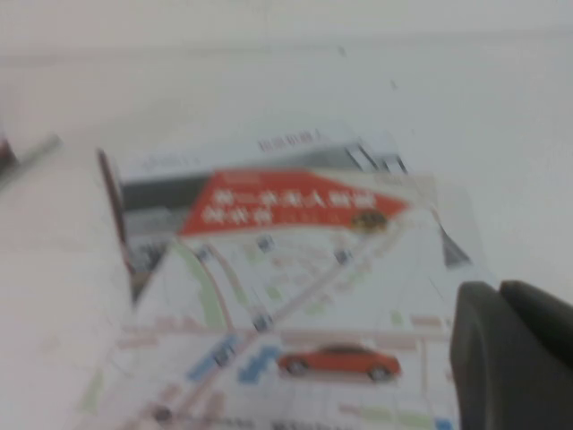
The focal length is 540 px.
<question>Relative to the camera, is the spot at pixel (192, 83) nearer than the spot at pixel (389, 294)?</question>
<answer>Nope.</answer>
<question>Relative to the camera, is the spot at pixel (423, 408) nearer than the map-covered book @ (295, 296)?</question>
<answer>Yep.</answer>
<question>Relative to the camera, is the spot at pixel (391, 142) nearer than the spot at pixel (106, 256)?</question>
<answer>Nope.</answer>
